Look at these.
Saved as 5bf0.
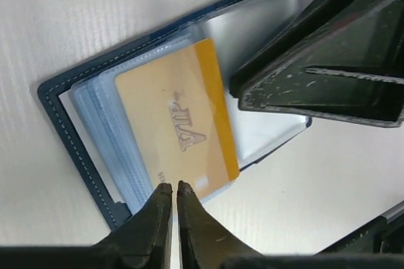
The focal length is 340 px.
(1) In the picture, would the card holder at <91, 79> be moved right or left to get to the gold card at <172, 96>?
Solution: Right.
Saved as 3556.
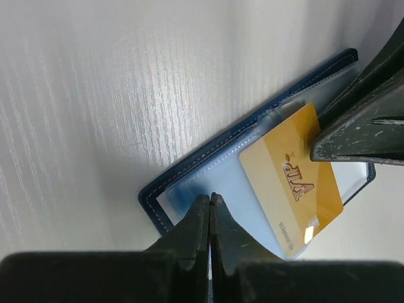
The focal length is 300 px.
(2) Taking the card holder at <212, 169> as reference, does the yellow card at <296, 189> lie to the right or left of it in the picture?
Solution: Right.
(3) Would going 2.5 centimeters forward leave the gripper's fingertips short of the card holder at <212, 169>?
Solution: No.
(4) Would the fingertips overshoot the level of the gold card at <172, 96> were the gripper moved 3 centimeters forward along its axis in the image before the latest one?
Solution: No.
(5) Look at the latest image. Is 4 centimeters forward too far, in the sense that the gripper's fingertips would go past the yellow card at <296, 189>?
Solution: Yes.
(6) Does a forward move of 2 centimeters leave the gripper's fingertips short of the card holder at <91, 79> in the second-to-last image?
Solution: Yes.
